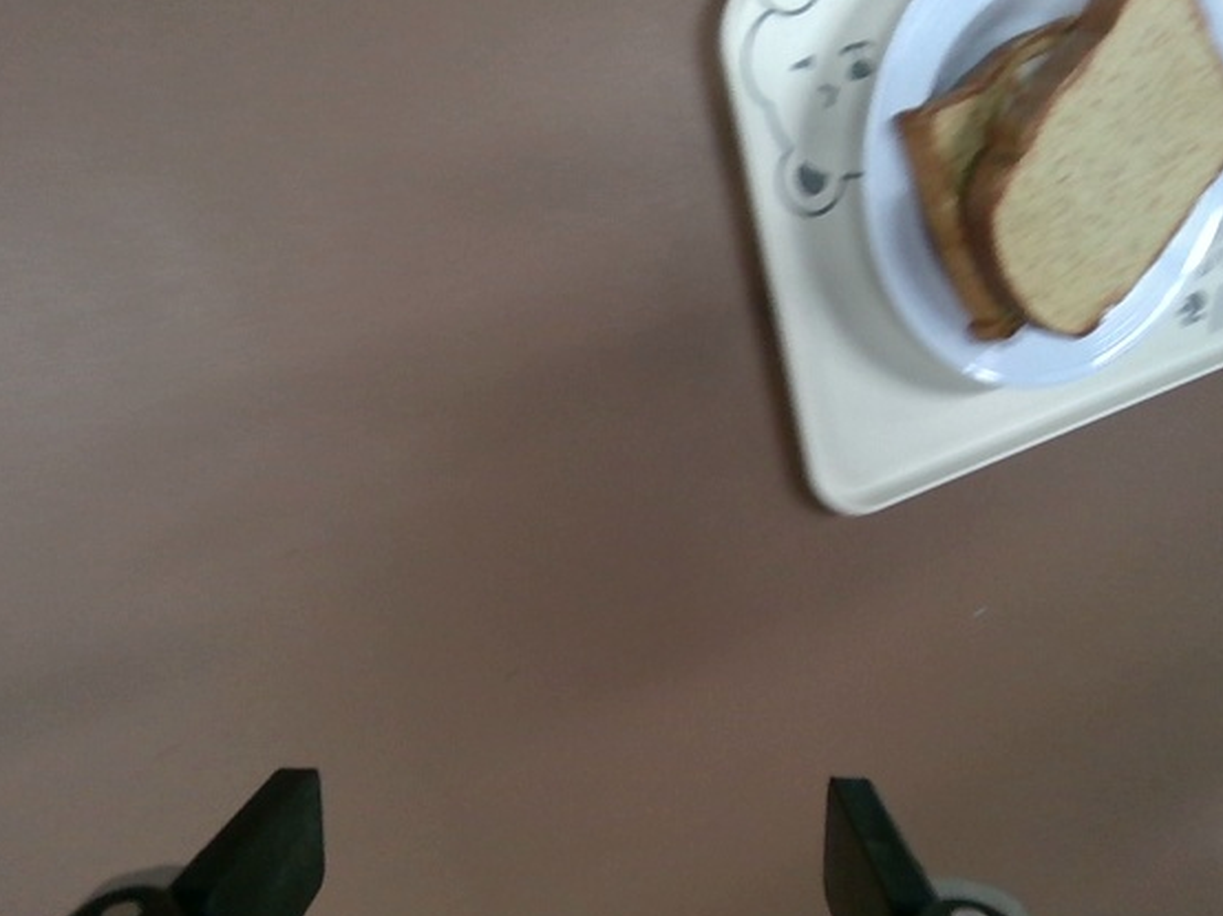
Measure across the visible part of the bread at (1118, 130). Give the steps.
Actual size ≈ 14.1 cm
Endpoints: (995, 292), (1204, 19)
Size in pixels = √((1204 - 995)² + (292 - 19)²) = 344 px
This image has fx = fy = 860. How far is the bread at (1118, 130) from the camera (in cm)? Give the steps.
Depth = focal length · actual size / size in pixels = 860 · 14.1 / 344 = 35.2 cm
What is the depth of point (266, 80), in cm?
32.4
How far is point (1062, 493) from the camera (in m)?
0.499
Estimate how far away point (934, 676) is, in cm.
50.4
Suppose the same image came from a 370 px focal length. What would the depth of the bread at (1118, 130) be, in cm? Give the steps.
Depth = focal length · actual size / size in pixels = 370 · 14.1 / 344 = 15.2 cm
